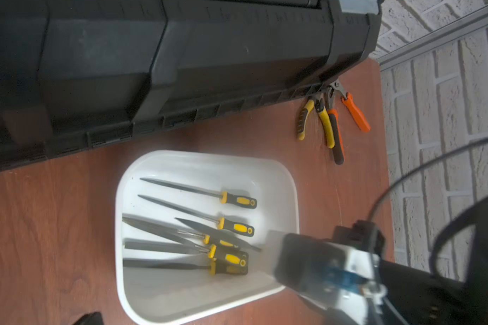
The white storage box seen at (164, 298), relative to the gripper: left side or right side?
left

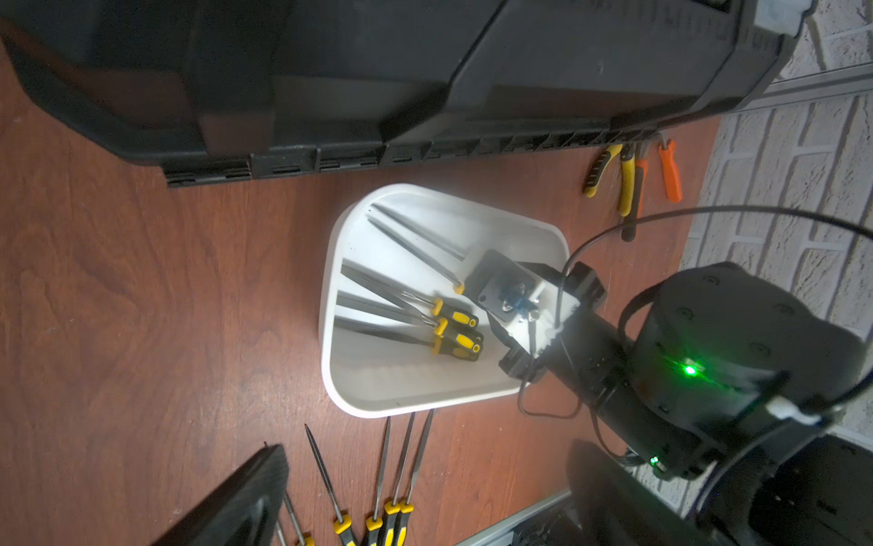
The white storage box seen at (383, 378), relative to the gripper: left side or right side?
left

